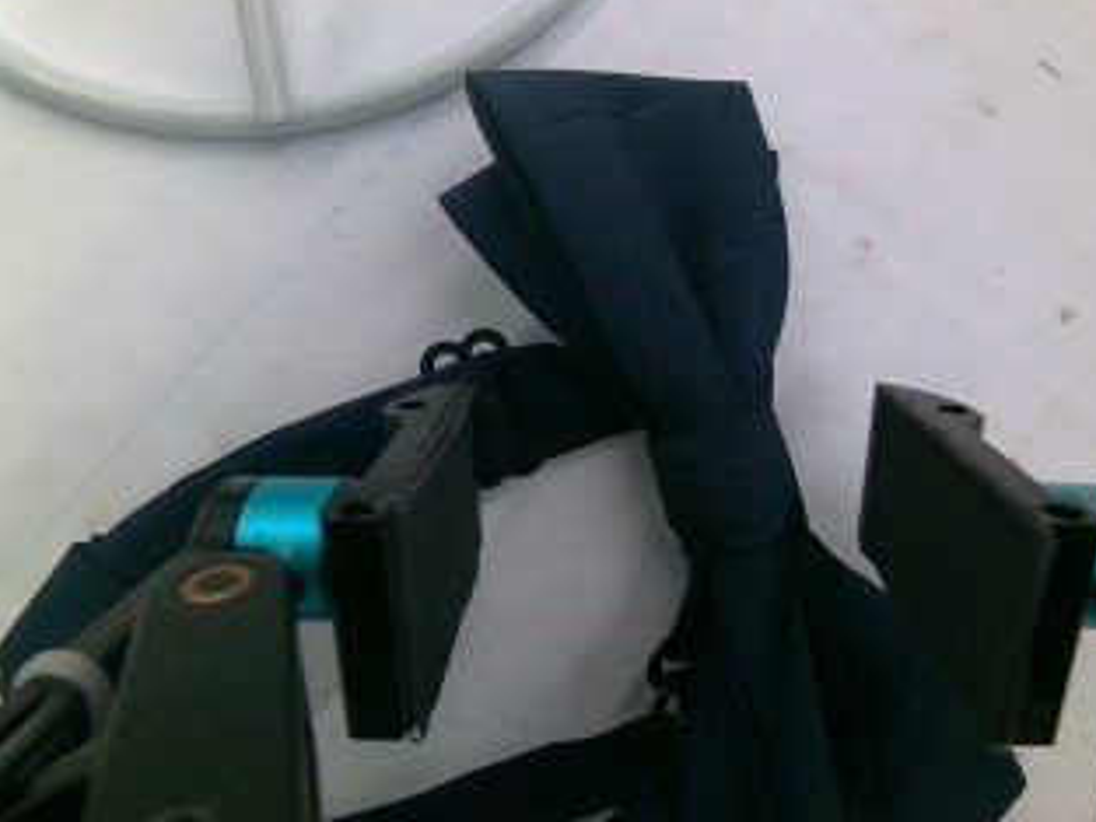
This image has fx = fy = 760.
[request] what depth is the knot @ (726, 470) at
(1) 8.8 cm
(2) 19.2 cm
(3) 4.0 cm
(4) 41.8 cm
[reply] (1)
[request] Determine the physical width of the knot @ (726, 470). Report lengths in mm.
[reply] 16 mm
